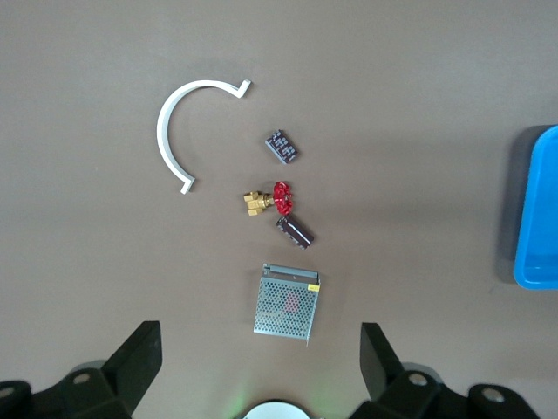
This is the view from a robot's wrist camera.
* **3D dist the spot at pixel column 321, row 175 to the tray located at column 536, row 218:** 0.358 metres
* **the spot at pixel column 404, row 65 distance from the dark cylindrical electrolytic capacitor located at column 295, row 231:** 0.297 metres
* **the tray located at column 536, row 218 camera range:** 0.545 metres
